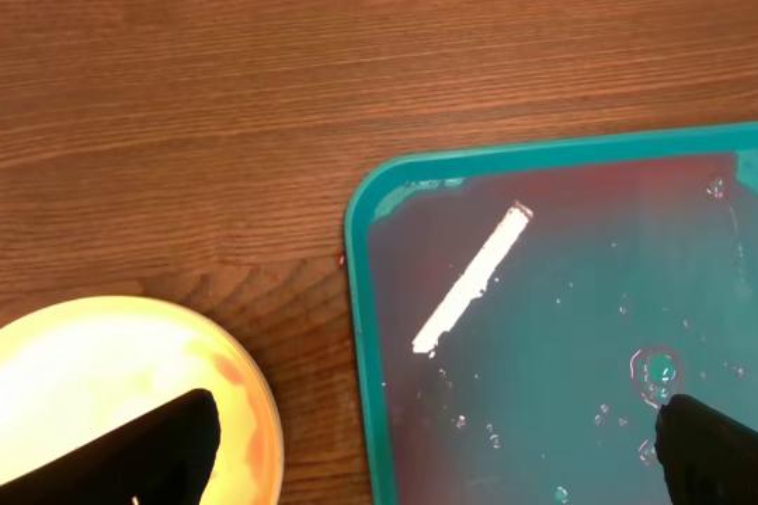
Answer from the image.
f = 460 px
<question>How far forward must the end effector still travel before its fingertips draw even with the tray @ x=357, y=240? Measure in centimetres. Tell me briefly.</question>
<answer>About 19 centimetres.</answer>
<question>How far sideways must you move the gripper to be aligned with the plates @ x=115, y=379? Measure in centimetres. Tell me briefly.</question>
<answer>Looks like 19 centimetres left.</answer>
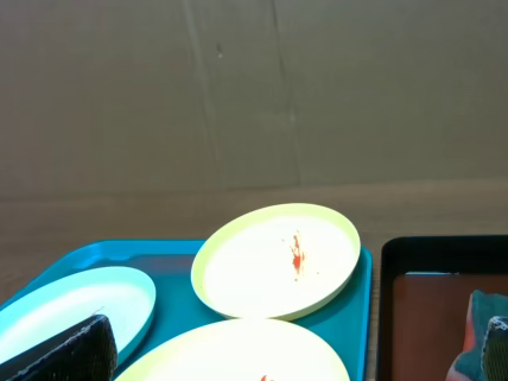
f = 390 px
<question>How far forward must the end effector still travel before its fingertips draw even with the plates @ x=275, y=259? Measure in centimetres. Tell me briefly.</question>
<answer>About 30 centimetres.</answer>
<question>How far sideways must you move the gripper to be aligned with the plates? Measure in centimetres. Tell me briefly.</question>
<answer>Looks like 3 centimetres left.</answer>
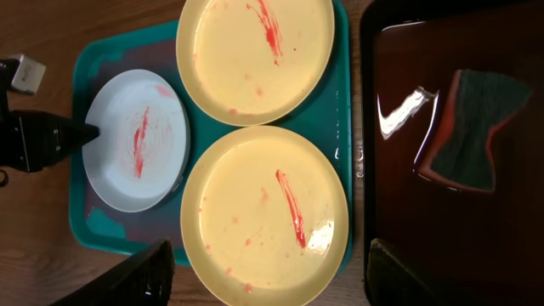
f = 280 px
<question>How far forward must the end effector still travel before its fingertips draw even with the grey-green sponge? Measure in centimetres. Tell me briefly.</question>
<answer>About 15 centimetres.</answer>
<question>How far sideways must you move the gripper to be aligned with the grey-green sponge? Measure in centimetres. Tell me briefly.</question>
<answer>Looks like 17 centimetres right.</answer>
